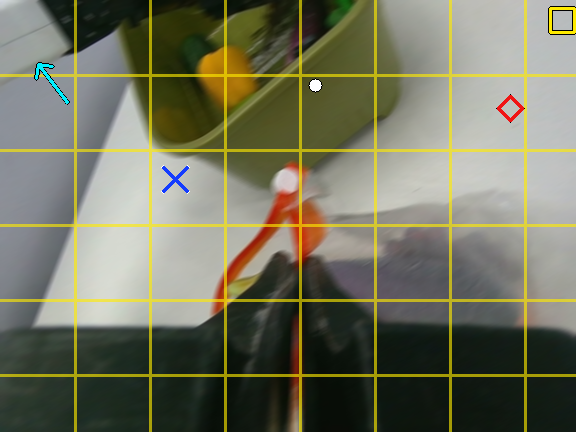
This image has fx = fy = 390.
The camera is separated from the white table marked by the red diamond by 15 in.
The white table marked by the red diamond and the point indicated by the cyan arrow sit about 17 in from each other.
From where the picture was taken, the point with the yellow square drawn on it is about 15 in away.
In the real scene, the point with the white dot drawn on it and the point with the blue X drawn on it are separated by 13 in, point to point.
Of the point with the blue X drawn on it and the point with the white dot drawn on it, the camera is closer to the point with the white dot drawn on it.
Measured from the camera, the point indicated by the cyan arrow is 13 in away.
